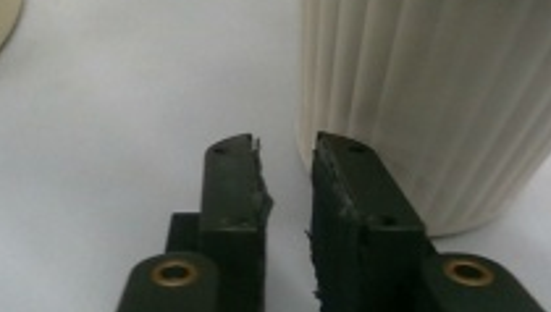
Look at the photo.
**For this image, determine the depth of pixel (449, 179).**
3.6 inches

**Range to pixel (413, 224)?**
2.9 inches

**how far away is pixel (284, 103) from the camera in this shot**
5.9 inches

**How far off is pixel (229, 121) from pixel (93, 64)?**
1.8 inches

